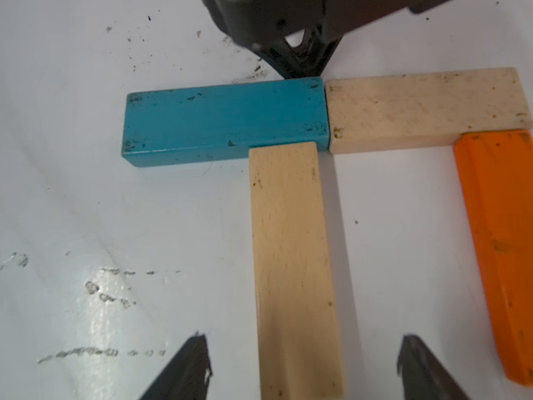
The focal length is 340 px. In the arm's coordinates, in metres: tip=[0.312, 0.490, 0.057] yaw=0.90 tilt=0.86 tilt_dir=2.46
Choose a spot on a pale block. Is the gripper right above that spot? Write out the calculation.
Pale block: at (296, 273)
Where the gripper would land: (301, 351)
Error right in the picture ≈ -0.002 m
Error up in the picture ≈ 0.025 m
Picture right, in the arm's axes = (cos(yaw), sin(yaw)) = (cos(0.90), sin(0.90)) = (0.622, 0.783)
Picture up, in the arm's axes = (-sin(yaw), cos(yaw)) = (-0.783, 0.622)
Move = error right * picture right + error up * picture up = -0.002 * (0.622, 0.783) + 0.025 * (-0.783, 0.622) = (-0.021, 0.014) m
New position = tip + move = (0.312, 0.490) + (-0.021, 0.014) = (0.291, 0.504) m
Length of the move = sqrt((-0.021)^2 + 0.014^2) = 0.025 m
Lined up (within 0.02 m)? 0.025 >= 0.02, so no
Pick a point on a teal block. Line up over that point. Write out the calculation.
Teal block: at (222, 121)
Where the gripper would land: (301, 351)
Error right in the picture ≈ -0.035 m
Error up in the picture ≈ 0.084 m
Picture right, in the arm's axes = (cos(yaw), sin(yaw)) = (cos(0.90), sin(0.90)) = (0.622, 0.783)
Picture up, in the arm's axes = (-sin(yaw), cos(yaw)) = (-0.783, 0.622)
Move = error right * picture right + error up * picture up = -0.035 * (0.622, 0.783) + 0.084 * (-0.783, 0.622) = (-0.088, 0.025) m
New position = tip + move = (0.312, 0.490) + (-0.088, 0.025) = (0.224, 0.515) m
Length of the move = sqrt((-0.088)^2 + 0.025^2) = 0.091 m
Lined up before moving (within 0.02 m)? 0.091 >= 0.02, so no
